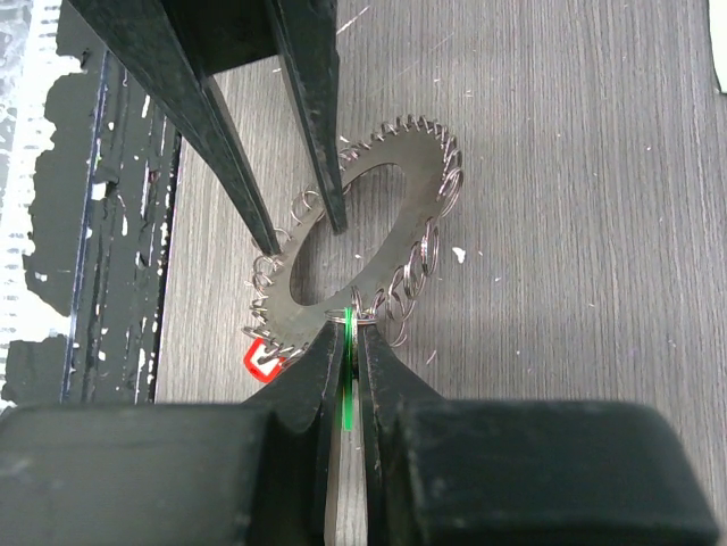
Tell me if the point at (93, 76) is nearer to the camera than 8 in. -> No
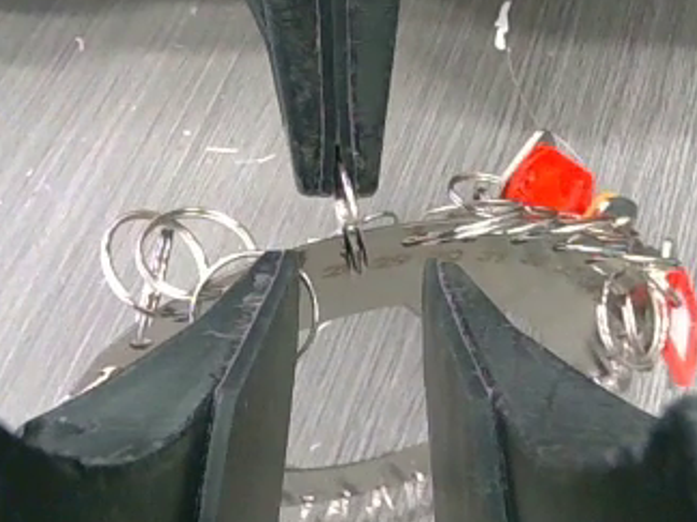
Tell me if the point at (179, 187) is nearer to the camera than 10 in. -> No
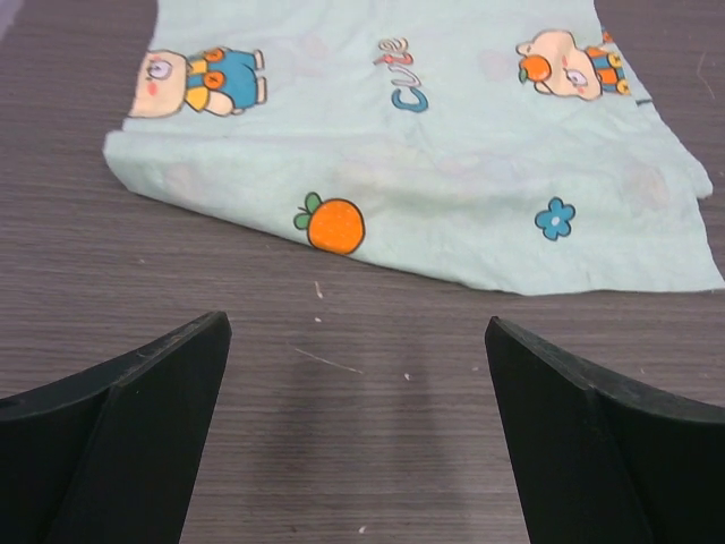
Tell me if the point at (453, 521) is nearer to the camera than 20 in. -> Yes
